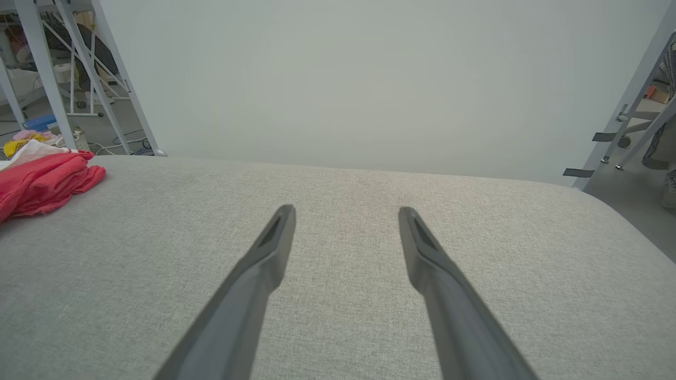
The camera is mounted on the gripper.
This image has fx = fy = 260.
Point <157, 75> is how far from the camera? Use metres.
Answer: Roughly 0.675 m
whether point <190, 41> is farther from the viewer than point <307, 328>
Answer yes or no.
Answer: Yes
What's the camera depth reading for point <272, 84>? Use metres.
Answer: Roughly 0.627 m
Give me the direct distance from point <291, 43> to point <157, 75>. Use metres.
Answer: Roughly 0.395 m
